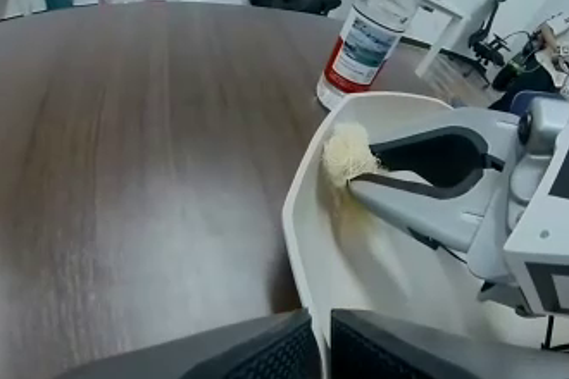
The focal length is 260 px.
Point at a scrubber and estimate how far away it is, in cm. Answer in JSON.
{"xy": [347, 154], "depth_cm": 17.6}
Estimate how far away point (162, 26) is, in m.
0.319
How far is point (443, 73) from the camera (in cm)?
308.8
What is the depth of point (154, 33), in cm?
30.5
